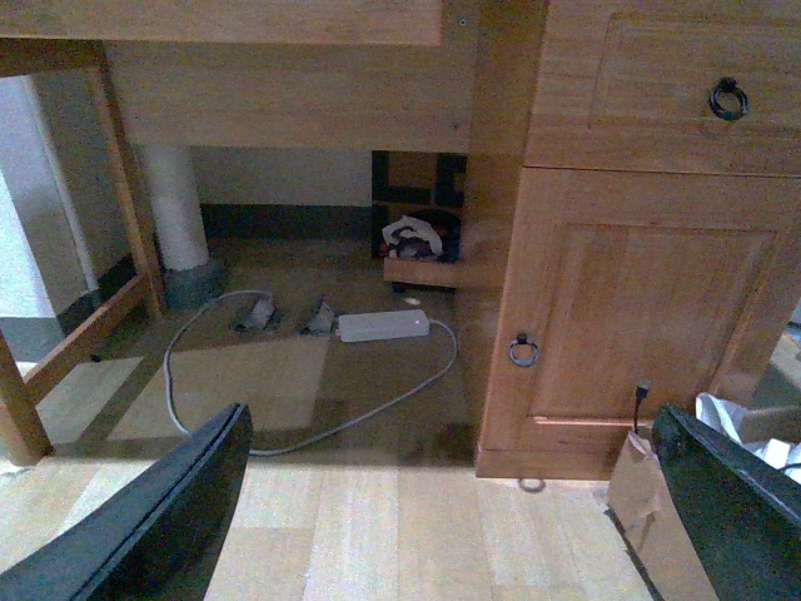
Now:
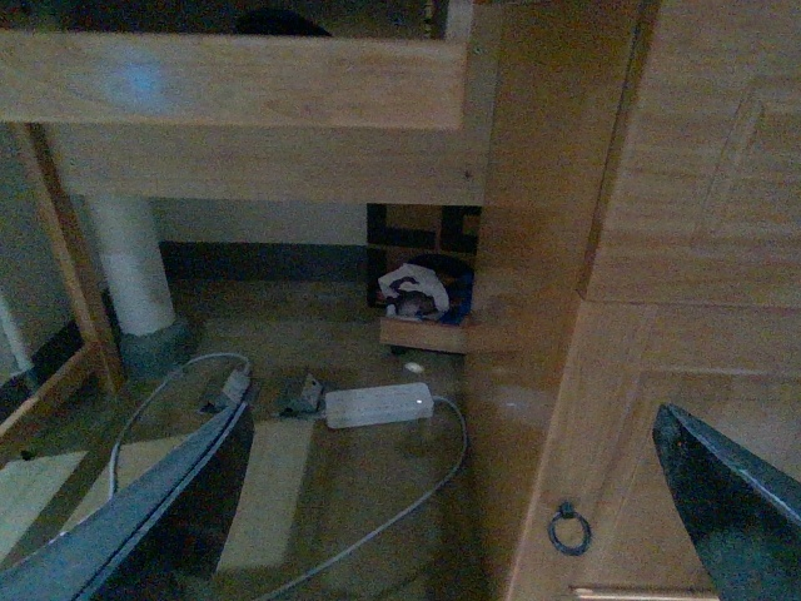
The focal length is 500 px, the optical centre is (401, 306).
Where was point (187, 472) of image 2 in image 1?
on the gripper
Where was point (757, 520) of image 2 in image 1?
on the gripper
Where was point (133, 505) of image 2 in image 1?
on the gripper
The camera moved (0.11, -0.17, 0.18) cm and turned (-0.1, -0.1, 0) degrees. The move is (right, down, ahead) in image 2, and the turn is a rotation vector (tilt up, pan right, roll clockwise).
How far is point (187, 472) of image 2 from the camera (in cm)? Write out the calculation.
Same point in image 1: it moves with the camera, so can't triangulate
Depth ≈ 7.6 cm
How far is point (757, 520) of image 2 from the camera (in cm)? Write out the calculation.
Same point in image 1: it moves with the camera, so can't triangulate
Depth ≈ 7.5 cm
